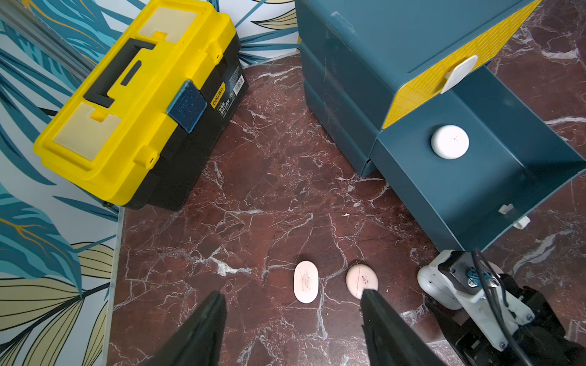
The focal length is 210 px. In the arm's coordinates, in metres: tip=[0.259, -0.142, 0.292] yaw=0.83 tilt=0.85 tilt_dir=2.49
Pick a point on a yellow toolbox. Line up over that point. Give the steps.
Yellow toolbox: at (129, 140)
Going straight down, the gripper lands at: (308, 276)
Error right in the image: about -0.244 m
Error up in the image: about 0.171 m
Image right, in the arm's axes = (cos(yaw), sin(yaw)) = (cos(0.83), sin(0.83)) = (0.675, 0.738)
Image up, in the arm's axes = (-sin(yaw), cos(yaw)) = (-0.738, 0.675)
Move = error right * image right + error up * image up = -0.244 * (0.675, 0.738) + 0.171 * (-0.738, 0.675) = (-0.291, -0.065) m
Goal = tip + move = (0.259, -0.142) + (-0.291, -0.065) = (-0.032, -0.207) m
Length of the move = sqrt((-0.291)^2 + (-0.065)^2) = 0.298 m
Already lined up (within 0.02 m)? 0.298 >= 0.02, so no
